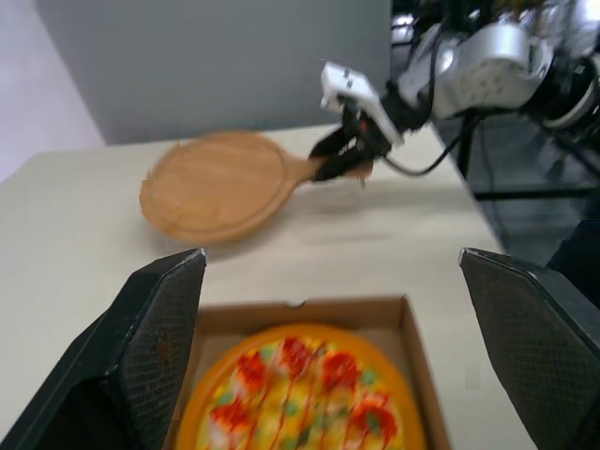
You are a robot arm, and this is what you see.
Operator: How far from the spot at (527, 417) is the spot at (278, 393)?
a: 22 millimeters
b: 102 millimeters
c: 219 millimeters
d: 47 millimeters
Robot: c: 219 millimeters
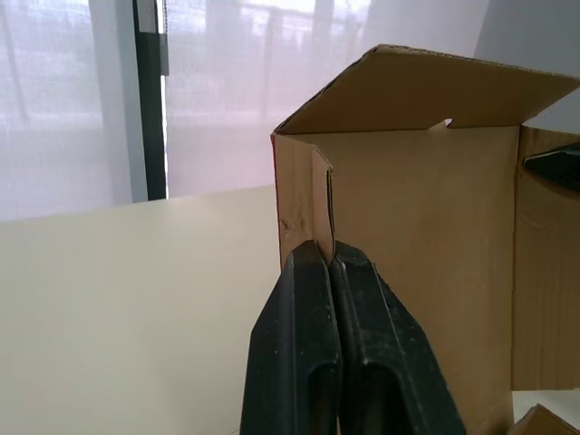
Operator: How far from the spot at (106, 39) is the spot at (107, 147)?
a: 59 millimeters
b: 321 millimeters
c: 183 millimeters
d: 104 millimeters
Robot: c: 183 millimeters
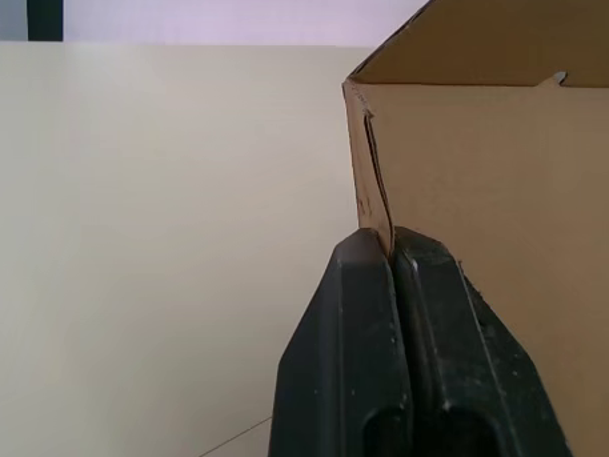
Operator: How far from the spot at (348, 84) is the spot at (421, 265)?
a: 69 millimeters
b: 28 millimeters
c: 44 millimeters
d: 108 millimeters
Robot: c: 44 millimeters
